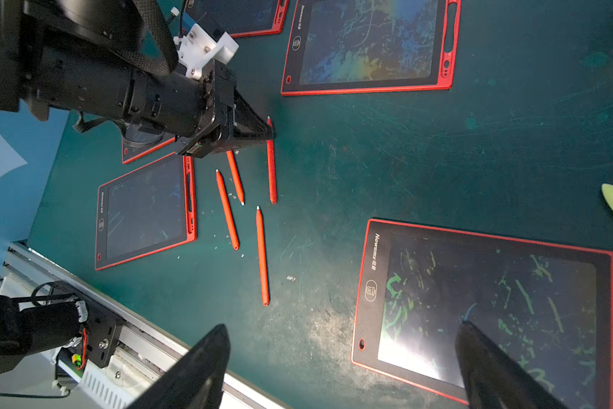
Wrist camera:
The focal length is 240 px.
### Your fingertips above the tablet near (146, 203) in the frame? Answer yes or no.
No.

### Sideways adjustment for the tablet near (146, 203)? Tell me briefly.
32.3 cm left or so.

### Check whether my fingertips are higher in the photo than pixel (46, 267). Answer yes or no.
No.

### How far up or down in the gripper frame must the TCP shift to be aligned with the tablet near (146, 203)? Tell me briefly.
Go 9.4 cm down.

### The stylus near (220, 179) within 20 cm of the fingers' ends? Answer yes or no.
No

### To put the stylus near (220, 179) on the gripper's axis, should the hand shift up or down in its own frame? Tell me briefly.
Shift down.

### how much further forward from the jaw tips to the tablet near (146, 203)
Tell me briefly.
The tablet near (146, 203) is 29.6 cm ahead.

